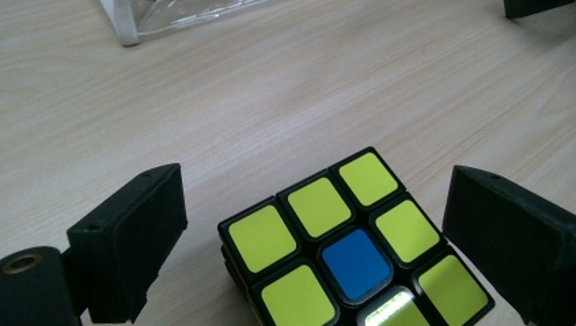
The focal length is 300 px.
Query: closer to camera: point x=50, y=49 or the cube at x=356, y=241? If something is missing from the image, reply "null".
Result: Looks like the cube at x=356, y=241.
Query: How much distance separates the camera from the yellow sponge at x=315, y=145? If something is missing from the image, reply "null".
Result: null
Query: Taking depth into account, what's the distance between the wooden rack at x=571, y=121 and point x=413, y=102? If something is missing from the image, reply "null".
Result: null
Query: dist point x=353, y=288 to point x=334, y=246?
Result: Somewhere around 1.2 cm.
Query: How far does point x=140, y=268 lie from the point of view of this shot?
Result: About 6.8 cm from the camera.
